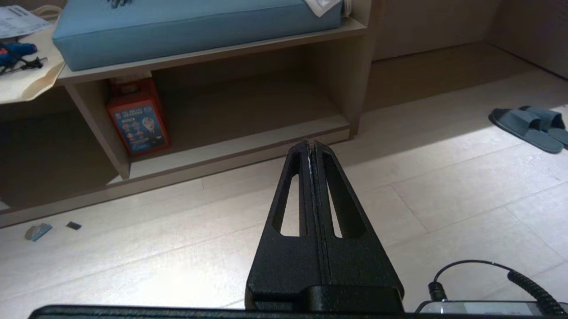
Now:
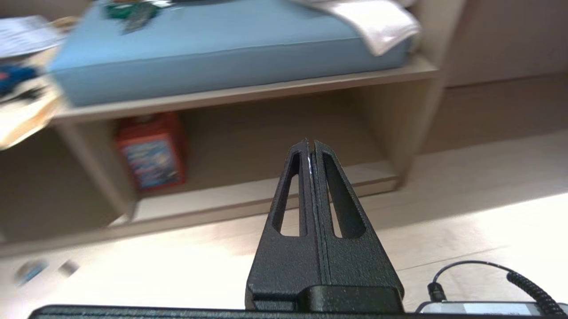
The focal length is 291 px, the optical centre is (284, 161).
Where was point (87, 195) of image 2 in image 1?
[81, 165]
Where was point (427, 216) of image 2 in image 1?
[377, 155]
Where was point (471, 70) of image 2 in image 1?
[408, 41]
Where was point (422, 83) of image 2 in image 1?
[358, 41]
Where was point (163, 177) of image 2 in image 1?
[151, 141]
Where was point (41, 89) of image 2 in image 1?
[42, 60]
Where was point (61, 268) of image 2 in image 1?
[65, 227]
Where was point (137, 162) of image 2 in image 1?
[127, 128]
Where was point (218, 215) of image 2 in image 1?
[202, 169]
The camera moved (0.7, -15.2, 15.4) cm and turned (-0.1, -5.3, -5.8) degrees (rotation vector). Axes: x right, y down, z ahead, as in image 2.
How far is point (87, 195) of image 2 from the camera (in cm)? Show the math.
In image 1: (81, 165)
Lens distortion: small
Corrected for the turn = (81, 165) rotated by (0.1, 5.3, 5.8) degrees = (119, 146)
Disparity in y = 146 - 195 = -49 px
Pixels from centre = 146 - 161 = -15 px
Depth = (focal length × move down - pixels from centre × move ahead) / disparity = (291 × (-15.2) - (-15) × 15.4) / (-49) = (-4423.2 - (-231)) / (-49) = -4192.2 / (-49) = 85.6 cm
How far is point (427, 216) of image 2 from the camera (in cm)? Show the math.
In image 1: (377, 155)
Lens distortion: small
Corrected for the turn = (377, 155) rotated by (0.1, 5.3, 5.8) degrees = (408, 165)
Disparity in y = 165 - 216 = -51 px
Pixels from centre = 165 - 161 = 4 px
Depth = (focal length × move down - pixels from centre × move ahead) / disparity = (291 × (-15.2) - 4 × 15.4) / (-51) = (-4423.2 - 61.6) / (-51) = -4484.8 / (-51) = 87.9 cm
